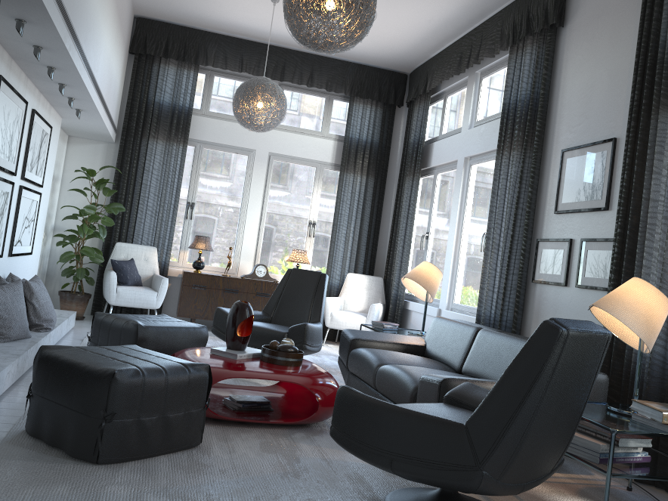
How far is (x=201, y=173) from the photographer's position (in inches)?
299

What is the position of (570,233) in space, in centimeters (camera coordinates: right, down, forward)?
(162, -12, 458)

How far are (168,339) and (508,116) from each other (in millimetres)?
3207

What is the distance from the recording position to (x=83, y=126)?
6449 mm

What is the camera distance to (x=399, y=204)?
25.5 ft

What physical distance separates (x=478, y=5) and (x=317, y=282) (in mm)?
2797

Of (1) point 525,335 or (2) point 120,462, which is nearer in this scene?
(2) point 120,462

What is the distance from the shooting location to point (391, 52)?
24.1 ft

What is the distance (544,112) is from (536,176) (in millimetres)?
491

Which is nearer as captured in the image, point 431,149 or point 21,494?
point 21,494

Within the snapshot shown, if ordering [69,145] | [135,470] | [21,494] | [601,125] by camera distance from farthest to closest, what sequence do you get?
[69,145] → [601,125] → [135,470] → [21,494]

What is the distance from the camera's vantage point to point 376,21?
649cm

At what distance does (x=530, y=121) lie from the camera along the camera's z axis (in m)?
5.10

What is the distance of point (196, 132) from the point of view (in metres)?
7.56

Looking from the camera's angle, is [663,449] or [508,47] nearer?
[663,449]

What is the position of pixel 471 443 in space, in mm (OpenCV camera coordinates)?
(451, 635, 2222)

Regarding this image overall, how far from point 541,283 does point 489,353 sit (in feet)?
3.60

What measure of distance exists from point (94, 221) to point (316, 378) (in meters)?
3.79

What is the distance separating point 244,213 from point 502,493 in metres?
5.78

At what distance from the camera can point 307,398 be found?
4194 millimetres

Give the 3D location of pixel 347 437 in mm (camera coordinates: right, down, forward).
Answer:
(51, 680, 2456)

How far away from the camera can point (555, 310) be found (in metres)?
4.63

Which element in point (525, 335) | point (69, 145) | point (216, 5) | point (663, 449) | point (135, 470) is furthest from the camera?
point (69, 145)
